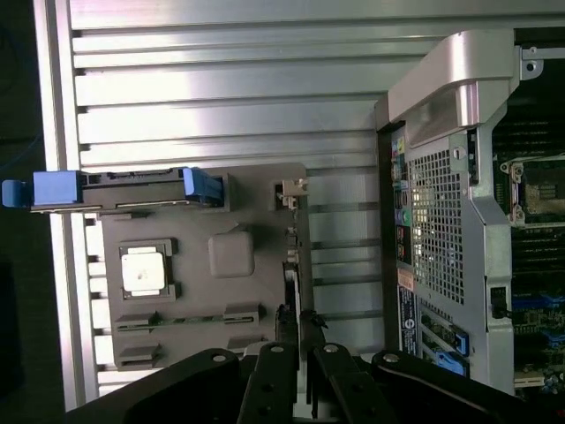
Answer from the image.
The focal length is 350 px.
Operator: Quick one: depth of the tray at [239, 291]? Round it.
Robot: around 37 centimeters
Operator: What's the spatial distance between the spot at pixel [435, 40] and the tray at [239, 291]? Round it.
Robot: around 35 centimeters
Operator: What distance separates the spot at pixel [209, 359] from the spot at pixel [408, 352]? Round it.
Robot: around 33 centimeters
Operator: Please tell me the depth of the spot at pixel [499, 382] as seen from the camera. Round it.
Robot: around 22 centimeters
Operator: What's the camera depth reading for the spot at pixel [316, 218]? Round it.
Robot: around 38 centimeters
